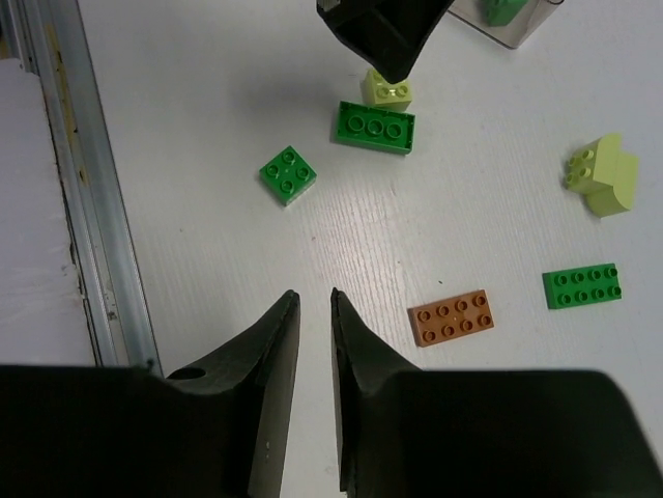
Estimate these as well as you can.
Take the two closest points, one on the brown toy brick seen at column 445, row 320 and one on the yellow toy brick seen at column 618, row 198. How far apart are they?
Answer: Approx. 13 cm
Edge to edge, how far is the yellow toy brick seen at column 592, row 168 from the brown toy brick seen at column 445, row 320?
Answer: Approx. 12 cm
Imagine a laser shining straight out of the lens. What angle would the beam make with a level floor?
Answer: Approx. 80°
